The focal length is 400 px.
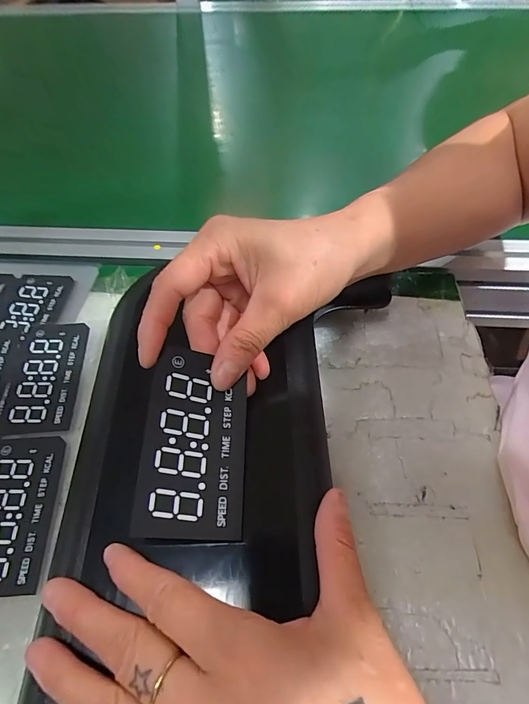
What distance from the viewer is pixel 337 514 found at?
183 millimetres

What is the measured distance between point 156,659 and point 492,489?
0.675 ft

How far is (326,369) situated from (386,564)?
0.13m

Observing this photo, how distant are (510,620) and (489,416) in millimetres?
120

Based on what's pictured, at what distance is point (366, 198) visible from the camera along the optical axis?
24.9 centimetres

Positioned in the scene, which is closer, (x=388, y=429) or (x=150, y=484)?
(x=150, y=484)

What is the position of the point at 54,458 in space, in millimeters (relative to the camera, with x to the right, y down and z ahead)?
(-136, 69, 256)

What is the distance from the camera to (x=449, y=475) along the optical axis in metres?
0.24

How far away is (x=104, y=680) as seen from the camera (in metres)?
0.14

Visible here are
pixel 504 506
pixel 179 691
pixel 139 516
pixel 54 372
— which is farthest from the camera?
pixel 54 372

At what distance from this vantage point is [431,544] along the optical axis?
8.84 inches

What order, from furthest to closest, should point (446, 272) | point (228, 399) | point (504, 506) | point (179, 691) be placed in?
point (446, 272), point (504, 506), point (228, 399), point (179, 691)

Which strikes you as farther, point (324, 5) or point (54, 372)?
point (324, 5)

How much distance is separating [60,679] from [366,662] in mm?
113

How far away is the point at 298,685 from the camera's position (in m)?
0.12

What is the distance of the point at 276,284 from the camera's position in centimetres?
20.6

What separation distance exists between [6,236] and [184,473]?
0.35 meters

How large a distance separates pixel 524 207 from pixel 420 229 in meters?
0.12

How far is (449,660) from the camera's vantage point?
19.5 centimetres

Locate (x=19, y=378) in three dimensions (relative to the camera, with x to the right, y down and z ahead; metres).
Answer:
(-0.177, 0.019, 0.287)

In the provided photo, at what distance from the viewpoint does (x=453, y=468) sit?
9.76 inches

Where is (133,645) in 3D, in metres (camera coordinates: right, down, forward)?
(-0.048, 0.109, 0.144)

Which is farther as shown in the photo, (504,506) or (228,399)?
(504,506)
